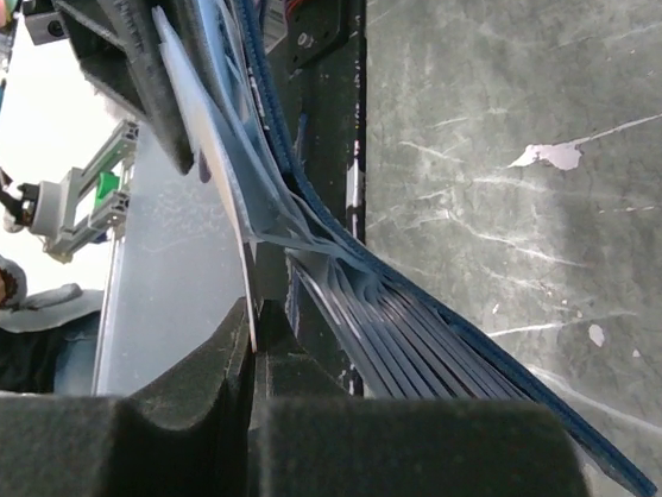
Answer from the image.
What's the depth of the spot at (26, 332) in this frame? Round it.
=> about 102 cm
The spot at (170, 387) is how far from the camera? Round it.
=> about 8 cm
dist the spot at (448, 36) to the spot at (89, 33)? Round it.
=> about 21 cm
